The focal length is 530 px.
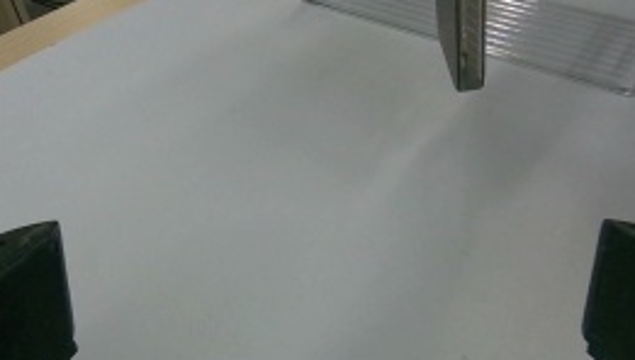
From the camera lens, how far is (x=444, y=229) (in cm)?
25.8

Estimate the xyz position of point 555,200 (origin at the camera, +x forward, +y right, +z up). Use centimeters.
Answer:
(27.2, 11.9, -1.1)

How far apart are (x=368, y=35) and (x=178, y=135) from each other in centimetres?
16.5

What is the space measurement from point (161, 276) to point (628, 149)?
0.257m

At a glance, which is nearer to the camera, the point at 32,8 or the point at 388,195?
the point at 388,195

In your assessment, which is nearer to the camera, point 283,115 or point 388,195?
point 388,195

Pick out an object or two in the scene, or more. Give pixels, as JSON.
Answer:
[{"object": "case", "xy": [458, 1]}]

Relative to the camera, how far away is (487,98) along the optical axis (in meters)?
0.336

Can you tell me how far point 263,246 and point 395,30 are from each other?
0.223 m

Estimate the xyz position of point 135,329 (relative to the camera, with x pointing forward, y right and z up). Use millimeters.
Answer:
(216, -77, -63)

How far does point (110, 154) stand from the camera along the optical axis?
0.300 meters

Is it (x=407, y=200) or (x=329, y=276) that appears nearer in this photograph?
(x=329, y=276)

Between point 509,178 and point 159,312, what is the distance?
0.619 feet

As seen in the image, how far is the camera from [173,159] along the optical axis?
297 mm

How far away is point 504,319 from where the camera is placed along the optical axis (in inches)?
8.73

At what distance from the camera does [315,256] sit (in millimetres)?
245

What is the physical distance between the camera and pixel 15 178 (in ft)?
0.934

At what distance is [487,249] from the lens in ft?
0.817
